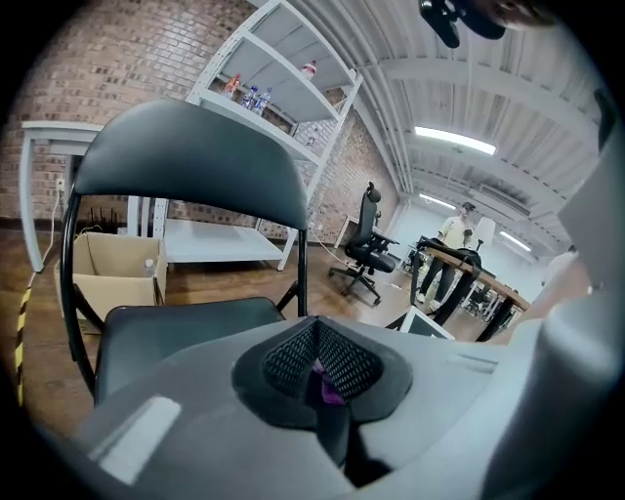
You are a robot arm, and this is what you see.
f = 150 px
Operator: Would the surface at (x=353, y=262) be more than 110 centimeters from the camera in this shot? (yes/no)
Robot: yes
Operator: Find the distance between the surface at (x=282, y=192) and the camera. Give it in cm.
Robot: approx. 29.4 centimeters
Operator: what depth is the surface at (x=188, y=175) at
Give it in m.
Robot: approx. 0.175 meters
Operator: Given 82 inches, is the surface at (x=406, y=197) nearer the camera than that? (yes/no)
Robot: no
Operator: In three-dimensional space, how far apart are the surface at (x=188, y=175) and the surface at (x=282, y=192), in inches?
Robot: approx. 6.9 inches
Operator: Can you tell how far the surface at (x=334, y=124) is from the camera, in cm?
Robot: approx. 167.8 centimeters
